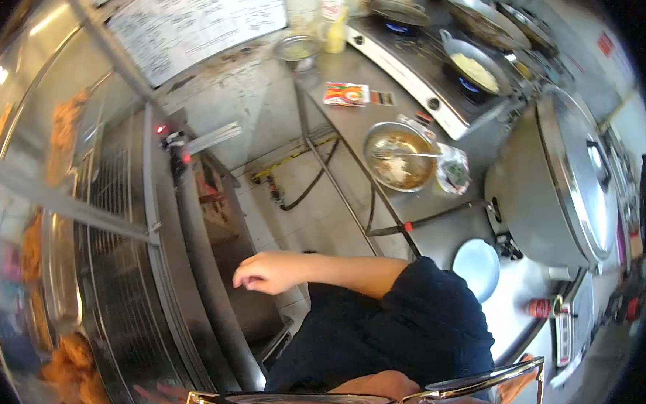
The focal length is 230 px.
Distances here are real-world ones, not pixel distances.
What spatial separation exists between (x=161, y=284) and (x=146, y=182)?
265 millimetres

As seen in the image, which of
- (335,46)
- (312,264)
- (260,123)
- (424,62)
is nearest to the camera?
(312,264)

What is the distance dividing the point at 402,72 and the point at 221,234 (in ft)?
3.280

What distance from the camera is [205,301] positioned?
1.740ft

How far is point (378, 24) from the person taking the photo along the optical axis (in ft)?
2.419

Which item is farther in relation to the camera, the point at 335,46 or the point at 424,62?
the point at 335,46

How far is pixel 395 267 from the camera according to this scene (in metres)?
0.362

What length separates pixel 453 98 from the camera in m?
0.608

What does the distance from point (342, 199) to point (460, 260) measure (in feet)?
2.786

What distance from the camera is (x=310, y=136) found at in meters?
1.426

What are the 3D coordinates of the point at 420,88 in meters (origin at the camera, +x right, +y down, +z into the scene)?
(0.337, -0.383, 0.655)

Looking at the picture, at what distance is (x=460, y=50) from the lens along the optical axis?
21.95 inches

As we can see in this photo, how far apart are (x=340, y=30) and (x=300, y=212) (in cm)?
103.2

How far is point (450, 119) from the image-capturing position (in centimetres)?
62.6

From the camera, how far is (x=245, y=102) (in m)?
0.971

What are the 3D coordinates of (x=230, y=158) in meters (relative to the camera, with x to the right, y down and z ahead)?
(-0.515, -0.246, 1.182)

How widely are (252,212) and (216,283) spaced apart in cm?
88.6

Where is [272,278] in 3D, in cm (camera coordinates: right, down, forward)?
(-7.8, 11.9, 33.4)

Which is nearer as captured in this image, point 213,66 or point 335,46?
point 213,66

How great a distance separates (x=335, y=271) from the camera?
351mm

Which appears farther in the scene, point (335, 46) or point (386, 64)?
point (335, 46)

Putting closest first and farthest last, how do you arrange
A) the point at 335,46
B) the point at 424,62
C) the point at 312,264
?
the point at 312,264 < the point at 424,62 < the point at 335,46

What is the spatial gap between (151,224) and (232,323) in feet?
1.091
